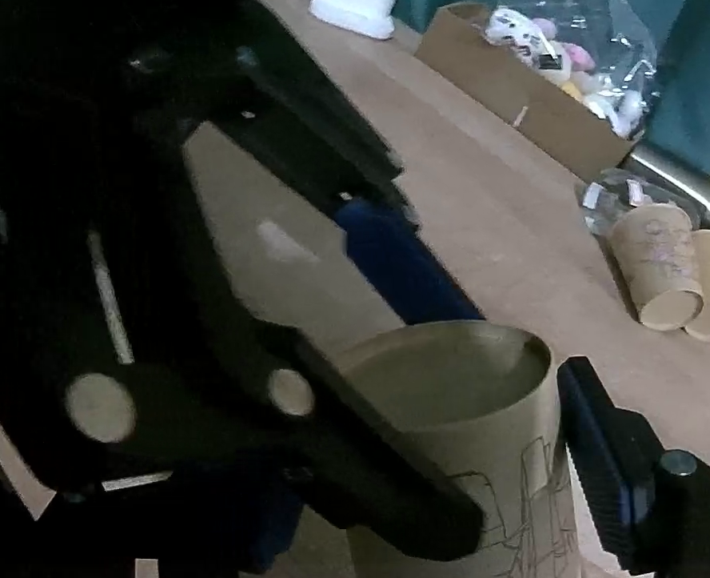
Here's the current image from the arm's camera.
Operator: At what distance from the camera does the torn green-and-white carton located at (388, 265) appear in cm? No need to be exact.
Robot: I can't find the torn green-and-white carton in this picture.
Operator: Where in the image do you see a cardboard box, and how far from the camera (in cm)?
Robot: (533, 98), 44 cm
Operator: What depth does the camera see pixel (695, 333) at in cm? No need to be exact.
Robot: 33 cm
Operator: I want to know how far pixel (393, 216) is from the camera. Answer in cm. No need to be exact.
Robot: 13 cm
